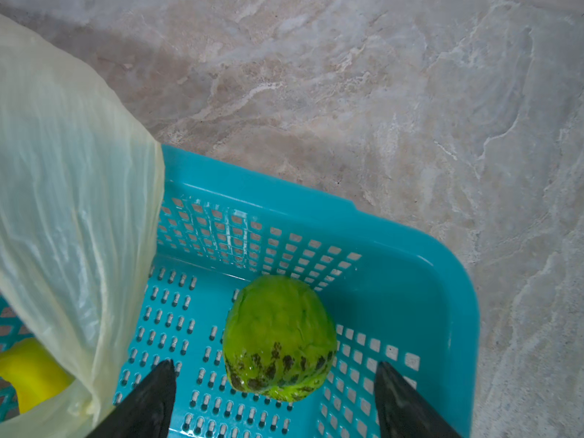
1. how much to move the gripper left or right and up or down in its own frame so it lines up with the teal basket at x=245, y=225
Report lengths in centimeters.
left: 1.5 cm; up: 3.1 cm
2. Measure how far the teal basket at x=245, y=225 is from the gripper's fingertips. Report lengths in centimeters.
roughly 6.7 cm
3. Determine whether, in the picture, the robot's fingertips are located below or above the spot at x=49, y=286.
below
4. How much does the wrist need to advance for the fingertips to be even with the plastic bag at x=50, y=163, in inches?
roughly 0.9 in
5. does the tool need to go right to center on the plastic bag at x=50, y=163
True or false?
false
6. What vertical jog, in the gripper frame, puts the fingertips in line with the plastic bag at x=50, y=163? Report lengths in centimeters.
up: 7.0 cm
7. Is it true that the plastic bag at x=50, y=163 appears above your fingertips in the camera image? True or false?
true
